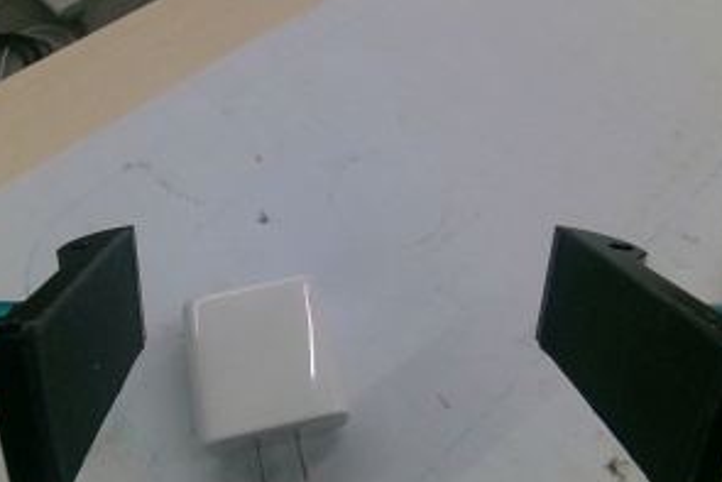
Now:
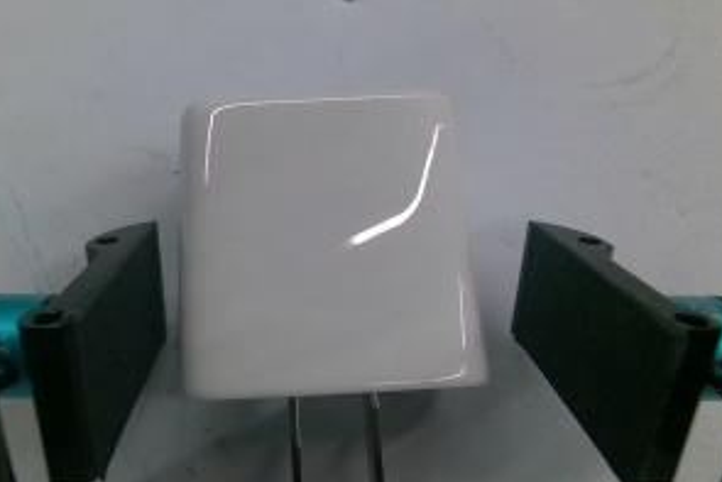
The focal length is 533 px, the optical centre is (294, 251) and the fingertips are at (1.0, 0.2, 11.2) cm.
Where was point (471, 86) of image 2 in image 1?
[336, 259]
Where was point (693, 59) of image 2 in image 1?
[456, 222]
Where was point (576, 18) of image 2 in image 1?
[389, 211]
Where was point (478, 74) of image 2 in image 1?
[339, 252]
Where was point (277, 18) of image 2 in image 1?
[225, 240]
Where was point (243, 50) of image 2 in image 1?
[209, 261]
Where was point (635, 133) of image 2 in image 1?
[430, 268]
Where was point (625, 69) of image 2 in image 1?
[420, 234]
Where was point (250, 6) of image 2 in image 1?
[209, 235]
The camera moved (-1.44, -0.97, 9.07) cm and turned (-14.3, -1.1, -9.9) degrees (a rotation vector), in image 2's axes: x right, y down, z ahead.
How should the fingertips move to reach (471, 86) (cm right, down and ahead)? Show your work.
Same point in image 1: (336, 259)
Lens distortion: small
Corrected for the turn = (336, 259) rotated by (14.3, 1.1, 9.9) degrees = (357, 133)
Parallax in x = 357 − 471 = -114 px
Pixels from centre = 357 − 294 = 63 px
Depth = (focal length × move right − pixels from centre × move ahead) / parallax = (533 × (-1.44) − 63 × 9.07) / (-114) = (-767.52 − 571.41) / (-114) = -1338.93 / (-114) = 11.7 cm
Right of the camera = (x − centre x) × depth / focal length = (471 − 294) × 11.7 / 533 = 3.9 cm
Down from the camera = (y − centre y) × depth / focal length = (86 − 251) × 11.7 / 533 = -3.6 cm
Offset = (right, down, depth) − fingertips = (3.9, -3.6, 11.7) − (1.0, 0.2, 11.2) = (2.9, -3.8, 0.5) cm
If I closed now, would that point be between the fingertips? no
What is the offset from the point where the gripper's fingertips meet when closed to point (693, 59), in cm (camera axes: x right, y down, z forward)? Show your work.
Same point in image 1: (456, 222)
Lens distortion: small
Corrected for the turn = (456, 222) rotated by (14.3, 1.1, 9.9) degrees = (488, 115)
Parallax in x = 488 − 693 = -205 px
Pixels from centre = 488 − 294 = 194 px
Depth = (focal length × move right − pixels from centre × move ahead) / parallax = (533 × (-1.44) − 194 × 9.07) / (-205) = (-767.52 − 1759.58) / (-205) = -2527.1 / (-205) = 12.3 cm
Right of the camera = (x − centre x) × depth / focal length = (693 − 294) × 12.3 / 533 = 9.2 cm
Down from the camera = (y − centre y) × depth / focal length = (59 − 251) × 12.3 / 533 = -4.4 cm
Offset = (right, down, depth) − fingertips = (9.2, -4.4, 12.3) − (1.0, 0.2, 11.2) = (8.2, -4.6, 1.1) cm
If I closed now, would that point be between the fingertips? no
